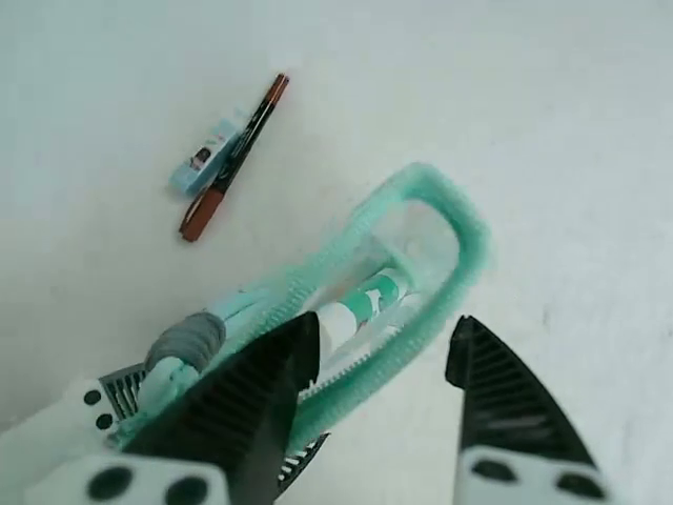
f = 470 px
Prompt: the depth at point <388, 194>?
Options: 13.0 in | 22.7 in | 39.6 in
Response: 13.0 in

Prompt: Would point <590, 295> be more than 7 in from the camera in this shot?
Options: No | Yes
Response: Yes

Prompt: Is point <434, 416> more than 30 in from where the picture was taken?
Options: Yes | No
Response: No

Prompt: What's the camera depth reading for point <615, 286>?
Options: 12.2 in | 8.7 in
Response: 12.2 in

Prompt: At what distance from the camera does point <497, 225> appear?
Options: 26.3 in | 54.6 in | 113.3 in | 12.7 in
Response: 12.7 in

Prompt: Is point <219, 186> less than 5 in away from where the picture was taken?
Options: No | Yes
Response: No

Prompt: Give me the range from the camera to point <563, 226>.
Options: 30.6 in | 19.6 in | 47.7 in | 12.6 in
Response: 12.6 in

